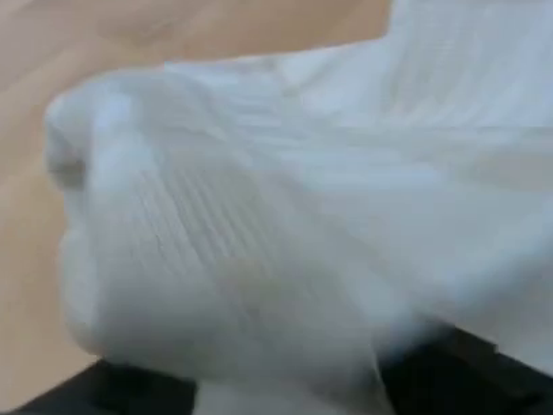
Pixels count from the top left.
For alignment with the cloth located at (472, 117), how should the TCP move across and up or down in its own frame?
Right by 3.4 inches / up by 1.7 inches.
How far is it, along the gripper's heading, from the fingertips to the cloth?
About 3.7 inches.
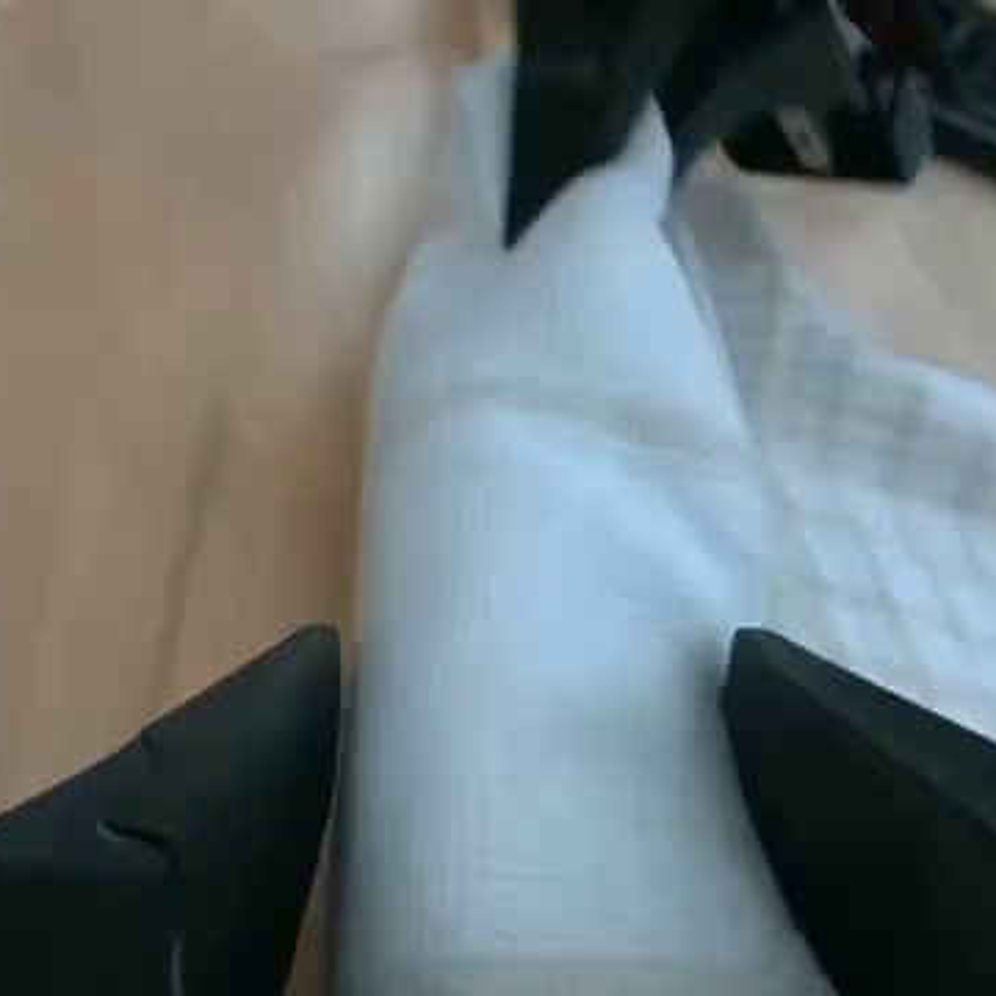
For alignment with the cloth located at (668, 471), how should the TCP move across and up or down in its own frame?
Right by 0.9 inches / up by 0.5 inches.
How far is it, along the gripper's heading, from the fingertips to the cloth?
About 1.3 inches.
